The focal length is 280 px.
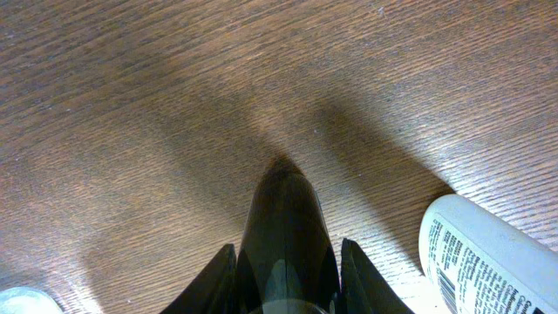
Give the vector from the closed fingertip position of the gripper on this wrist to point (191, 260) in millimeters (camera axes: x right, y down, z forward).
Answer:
(-48, 25, 66)

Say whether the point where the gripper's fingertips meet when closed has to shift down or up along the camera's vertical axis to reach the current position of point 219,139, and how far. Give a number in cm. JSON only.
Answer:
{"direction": "up", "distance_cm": 4.3}

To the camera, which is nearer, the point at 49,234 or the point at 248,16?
the point at 248,16

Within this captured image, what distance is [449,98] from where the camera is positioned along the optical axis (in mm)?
139

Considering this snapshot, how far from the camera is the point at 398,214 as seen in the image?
0.155 m

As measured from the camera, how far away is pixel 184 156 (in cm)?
14.5

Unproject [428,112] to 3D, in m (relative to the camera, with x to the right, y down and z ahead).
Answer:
(0.076, -0.022, 0.141)

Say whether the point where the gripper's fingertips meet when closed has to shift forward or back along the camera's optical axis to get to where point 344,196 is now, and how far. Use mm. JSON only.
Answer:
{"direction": "forward", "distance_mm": 57}

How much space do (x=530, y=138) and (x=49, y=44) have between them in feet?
0.794

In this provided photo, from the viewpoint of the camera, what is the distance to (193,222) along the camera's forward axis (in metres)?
0.155

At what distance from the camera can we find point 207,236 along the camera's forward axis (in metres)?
0.157

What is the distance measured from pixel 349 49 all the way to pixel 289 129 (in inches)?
1.86

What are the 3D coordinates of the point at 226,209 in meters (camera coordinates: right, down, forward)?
(-0.027, 0.029, 0.153)

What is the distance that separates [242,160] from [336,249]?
2.88 inches

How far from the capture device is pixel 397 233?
158mm

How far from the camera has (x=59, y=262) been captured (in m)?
0.161

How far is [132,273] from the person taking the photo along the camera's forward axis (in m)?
0.163

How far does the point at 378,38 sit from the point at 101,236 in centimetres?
17.8

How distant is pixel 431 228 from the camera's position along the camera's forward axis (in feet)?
0.469

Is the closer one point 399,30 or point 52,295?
point 399,30

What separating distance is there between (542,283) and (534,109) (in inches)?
3.72

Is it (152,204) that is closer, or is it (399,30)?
(399,30)

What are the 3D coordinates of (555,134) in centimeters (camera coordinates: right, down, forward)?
(14.3, -1.1, 14.4)

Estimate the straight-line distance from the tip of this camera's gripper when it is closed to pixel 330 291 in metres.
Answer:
0.023

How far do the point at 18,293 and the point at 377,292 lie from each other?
0.669 feet
